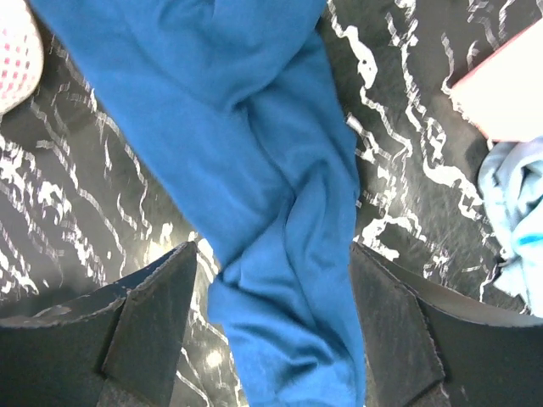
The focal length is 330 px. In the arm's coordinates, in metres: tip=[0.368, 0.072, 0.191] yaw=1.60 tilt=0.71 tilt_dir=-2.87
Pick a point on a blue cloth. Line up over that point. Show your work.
Blue cloth: at (217, 89)
Spot straight below the gripper: (308, 197)
Error right in the image ~ -0.080 m
Error up in the image ~ 0.094 m
Image right, in the arm's axes = (cos(yaw), sin(yaw)) = (cos(1.60), sin(1.60)) = (-0.029, 1.000)
Image up, in the arm's axes = (-sin(yaw), cos(yaw)) = (-1.000, -0.029)
Move = error right * image right + error up * image up = -0.080 * (-0.029, 1.000) + 0.094 * (-1.000, -0.029) = (-0.092, -0.083) m
New position = tip + move = (0.368, 0.072) + (-0.092, -0.083) = (0.276, -0.011) m
Length of the move = sqrt((-0.092)**2 + (-0.083)**2) = 0.124 m
Lined up before the move (within 0.02 m)? 0.124 >= 0.02, so no
